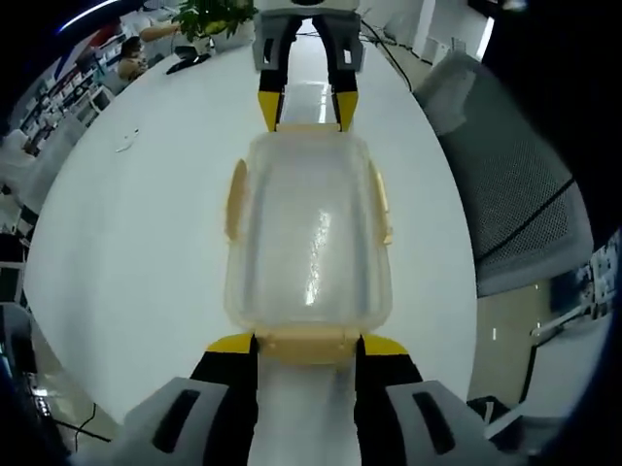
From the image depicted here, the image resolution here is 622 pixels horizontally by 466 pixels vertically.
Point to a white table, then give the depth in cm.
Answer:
(146,243), 18.7 cm

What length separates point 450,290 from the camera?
0.173 metres

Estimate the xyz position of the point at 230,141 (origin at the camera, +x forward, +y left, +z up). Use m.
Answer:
(0.243, 0.105, 0.135)

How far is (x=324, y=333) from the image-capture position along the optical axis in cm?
10.5

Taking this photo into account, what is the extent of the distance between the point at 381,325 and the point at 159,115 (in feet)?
1.756

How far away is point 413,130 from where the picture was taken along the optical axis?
26.4 cm

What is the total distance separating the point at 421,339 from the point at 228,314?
7.06 inches

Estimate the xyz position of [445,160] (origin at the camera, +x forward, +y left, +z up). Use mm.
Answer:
(242, -208, 121)

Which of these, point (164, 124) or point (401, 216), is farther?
point (164, 124)

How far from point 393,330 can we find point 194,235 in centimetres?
21.4

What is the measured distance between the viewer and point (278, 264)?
16.2 cm

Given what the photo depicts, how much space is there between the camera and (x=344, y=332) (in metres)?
0.105

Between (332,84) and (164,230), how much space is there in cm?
23.0

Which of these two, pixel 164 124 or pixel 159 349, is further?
pixel 164 124

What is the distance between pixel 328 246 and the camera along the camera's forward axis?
0.169 meters

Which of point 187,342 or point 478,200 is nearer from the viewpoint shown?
point 187,342

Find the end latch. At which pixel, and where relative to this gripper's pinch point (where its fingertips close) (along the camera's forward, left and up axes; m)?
(306, 342), offset (-0.020, -0.002, -0.006)

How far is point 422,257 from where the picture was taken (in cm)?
18.6

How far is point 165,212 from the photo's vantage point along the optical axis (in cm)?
20.2
